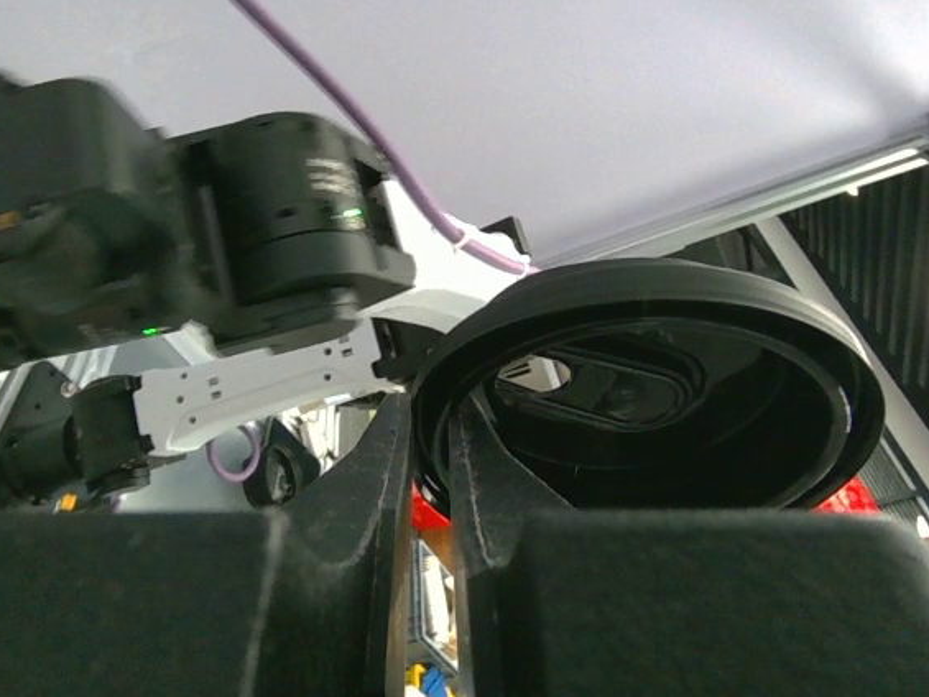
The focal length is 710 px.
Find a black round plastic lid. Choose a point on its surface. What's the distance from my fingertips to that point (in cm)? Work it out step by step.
Where the fingertips would meet: pixel (435, 399), depth ≈ 14.9 cm
Black round plastic lid: pixel (676, 385), depth ≈ 13.9 cm
Ahead = object depth − fingertip depth = 13.9 − 14.9 = -1.0 cm
Right of the fingertips ≈ 4.8 cm
Down from the fingertips ≈ -0.4 cm
Distance = √(ahead² + right² + down²) = √((-1.0)² + 4.8² + (-0.4)²) = 4.9 cm
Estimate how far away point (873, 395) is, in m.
0.125
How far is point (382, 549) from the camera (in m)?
0.067
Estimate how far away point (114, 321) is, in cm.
24.2
